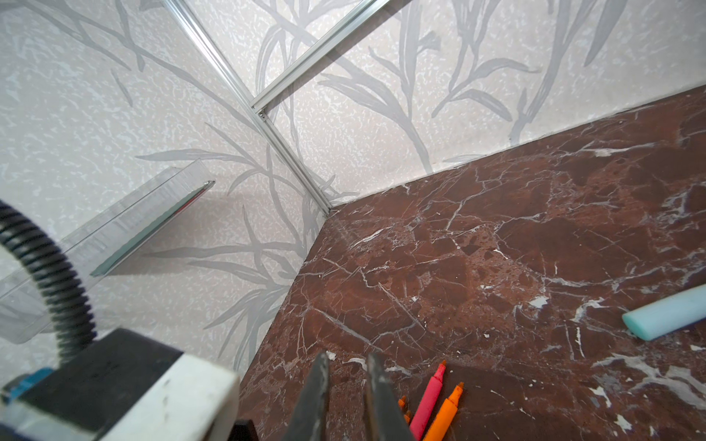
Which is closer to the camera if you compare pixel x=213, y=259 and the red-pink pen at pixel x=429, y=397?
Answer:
The red-pink pen at pixel x=429, y=397.
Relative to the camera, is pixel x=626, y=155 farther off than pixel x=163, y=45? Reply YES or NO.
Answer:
NO.
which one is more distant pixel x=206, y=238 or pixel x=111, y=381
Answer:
Pixel x=206, y=238.
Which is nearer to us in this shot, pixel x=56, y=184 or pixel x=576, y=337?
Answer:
Pixel x=576, y=337.
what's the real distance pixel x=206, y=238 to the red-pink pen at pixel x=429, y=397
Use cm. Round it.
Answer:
Around 56 centimetres.
